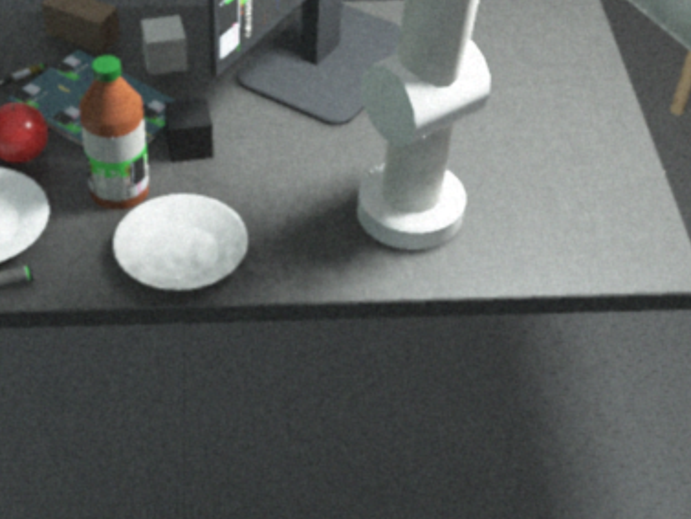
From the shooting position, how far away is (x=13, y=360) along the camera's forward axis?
2.247 meters

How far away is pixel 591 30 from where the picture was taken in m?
1.757

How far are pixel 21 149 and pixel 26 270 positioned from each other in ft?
0.594

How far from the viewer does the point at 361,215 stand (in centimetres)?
146.4

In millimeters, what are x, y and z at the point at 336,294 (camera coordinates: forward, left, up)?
(1400, 10, -38)

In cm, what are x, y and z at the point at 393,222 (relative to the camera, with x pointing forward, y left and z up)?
(143.2, -5.2, 4.0)

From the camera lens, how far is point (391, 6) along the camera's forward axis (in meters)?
1.779

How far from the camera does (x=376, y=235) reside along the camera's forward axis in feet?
4.768

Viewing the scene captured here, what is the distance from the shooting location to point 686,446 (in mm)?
2200

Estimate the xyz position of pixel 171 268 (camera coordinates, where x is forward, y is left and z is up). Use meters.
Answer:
(1.409, 0.192, -0.010)

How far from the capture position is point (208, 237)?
144.6cm

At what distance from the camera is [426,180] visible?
55.53 inches

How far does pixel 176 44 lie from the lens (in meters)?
1.631
